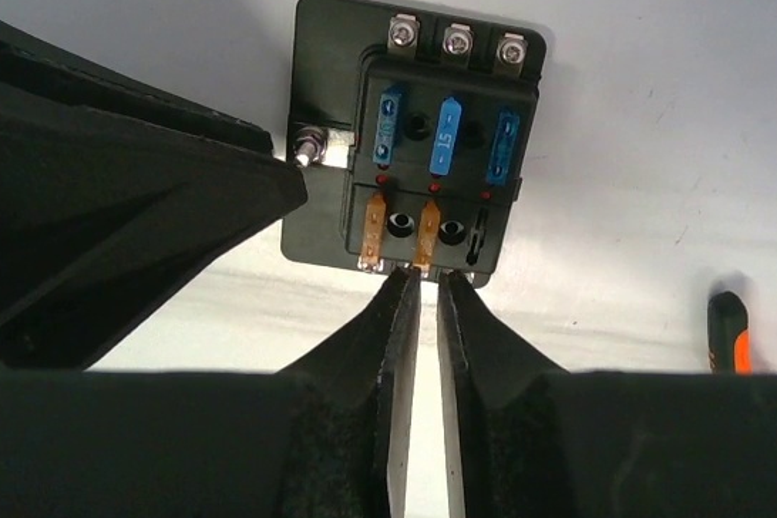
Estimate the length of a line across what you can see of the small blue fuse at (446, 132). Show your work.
True span ≈ 2.0 cm
Edge pixels: (438, 173), (453, 98)
Apparent span = √((453 − 438)² + (173 − 98)²) = 76 px
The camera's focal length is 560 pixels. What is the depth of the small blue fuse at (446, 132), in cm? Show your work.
Depth = focal length × true span / apparent span = 560 × 2.0 / 76 = 14.7 cm
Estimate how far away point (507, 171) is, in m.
0.15
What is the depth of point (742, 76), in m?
0.16
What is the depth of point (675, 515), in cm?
2.9
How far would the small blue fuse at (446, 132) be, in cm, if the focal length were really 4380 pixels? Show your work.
Depth = focal length × true span / apparent span = 4380 × 2.0 / 76 = 115.3 cm
